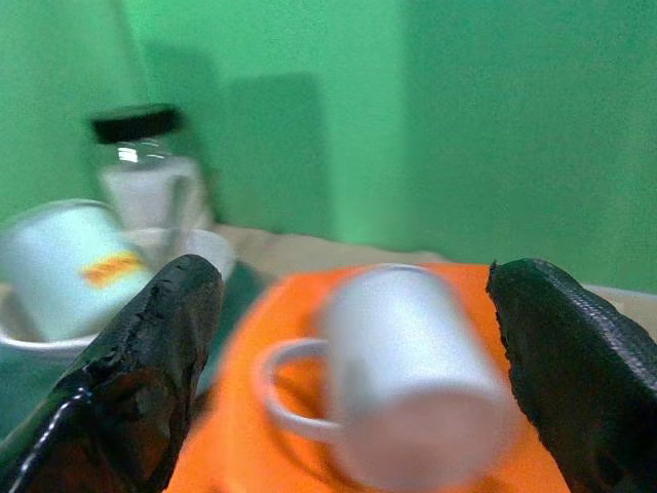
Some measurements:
Any idea how far the surface at (546, 429) is from the surface at (548, 348), in centimetres? 1.6 centimeters
So which is further, the surface at (439, 443) or the surface at (50, 335)? The surface at (50, 335)
Determine whether the surface at (548, 348) is positioned at a distance of less than 4 centimeters from the camera. No
